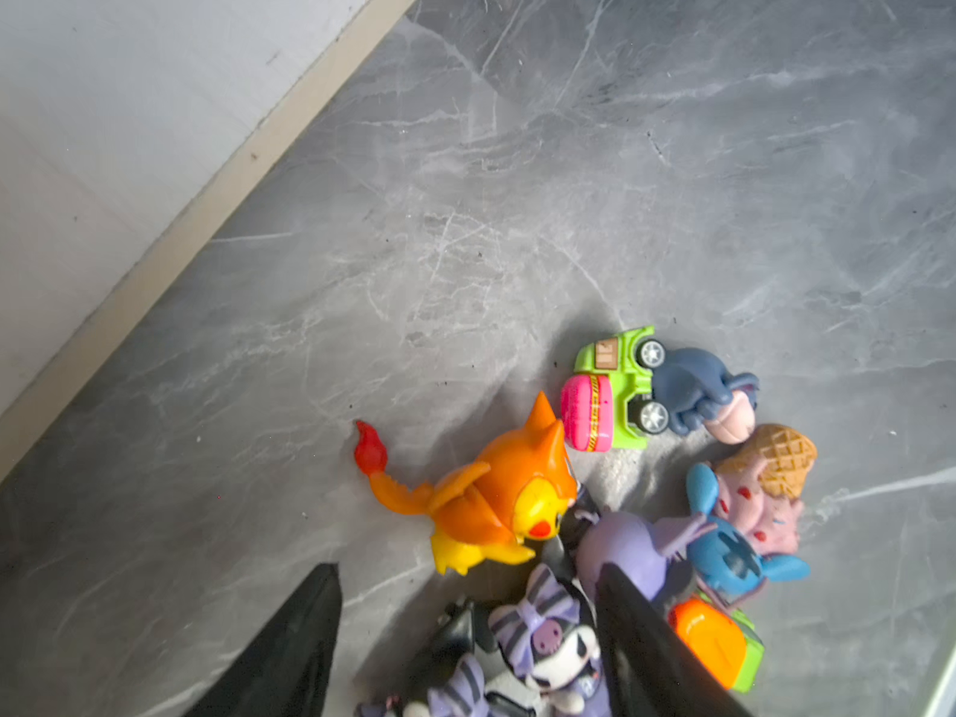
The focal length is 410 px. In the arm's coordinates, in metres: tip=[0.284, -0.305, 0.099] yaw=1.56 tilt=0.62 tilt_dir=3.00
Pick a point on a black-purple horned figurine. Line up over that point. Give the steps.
Black-purple horned figurine: at (545, 630)
Where the gripper would land: (458, 531)
Gap right in the picture ≈ 0.032 m
Gap up in the picture ≈ -0.036 m
Picture right, in the arm's axes = (cos(yaw), sin(yaw)) = (cos(1.56), sin(1.56)) = (0.011, 1.000)
Picture up, in the arm's axes = (-sin(yaw), cos(yaw)) = (-1.000, 0.011)
Move = gap right × picture right + gap up × picture up = 0.032 × (0.011, 1.000) + (-0.036) × (-1.000, 0.011) = (0.036, 0.032) m
Goal = tip + move = (0.284, -0.305) + (0.036, 0.032) = (0.320, -0.273) m
Distance to move = √(0.036² + 0.032²) = 0.048 m
Lined up to begin with (within 0.02 m)? 0.048 ≥ 0.02, so no
